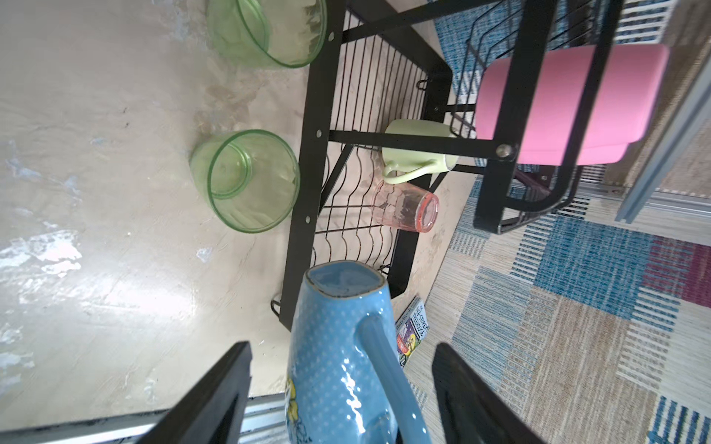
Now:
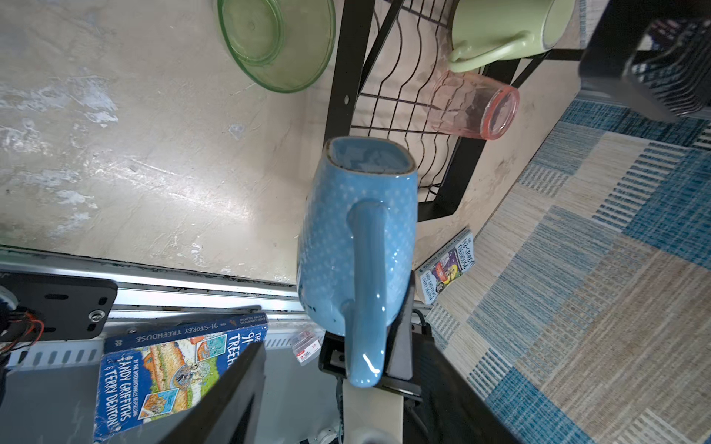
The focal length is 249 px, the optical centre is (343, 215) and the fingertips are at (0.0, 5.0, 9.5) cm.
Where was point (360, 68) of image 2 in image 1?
[319, 194]
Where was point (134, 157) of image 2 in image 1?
[90, 301]
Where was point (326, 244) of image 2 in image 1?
[325, 373]
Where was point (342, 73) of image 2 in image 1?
[302, 196]
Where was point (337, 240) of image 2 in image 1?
[337, 365]
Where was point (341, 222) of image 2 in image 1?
[337, 346]
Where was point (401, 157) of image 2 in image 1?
[371, 274]
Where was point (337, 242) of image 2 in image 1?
[338, 368]
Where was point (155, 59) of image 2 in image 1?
[129, 206]
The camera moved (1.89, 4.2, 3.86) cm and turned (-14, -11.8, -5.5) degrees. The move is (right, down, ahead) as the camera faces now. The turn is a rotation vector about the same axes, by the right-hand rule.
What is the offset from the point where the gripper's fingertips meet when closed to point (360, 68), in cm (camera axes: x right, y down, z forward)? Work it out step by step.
Match in image 1: (319, 194)
Lens distortion: small, but non-square pixels can throw off triangulation
Depth by eye ≈ 23.6 cm
Right of the camera ≈ 1.6 cm
Down from the camera ≈ -13.1 cm
From the fingertips = (right, down, depth) − fingertips = (1.6, -13.1, 23.6) − (0.0, 5.0, 9.5) = (1.6, -18.1, 14.1) cm
Between the fingers? no
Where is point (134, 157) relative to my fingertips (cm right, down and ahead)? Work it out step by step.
Match in image 1: (90, 301)
Lens distortion: small, but non-square pixels can throw off triangulation
Depth by eye ≈ 23.4 cm
Right of the camera ≈ -19.7 cm
Down from the camera ≈ -5.1 cm
From the fingertips = (right, down, depth) − fingertips = (-19.7, -5.1, 23.4) − (0.0, 5.0, 9.5) = (-19.7, -10.1, 13.9) cm
Between the fingers? no
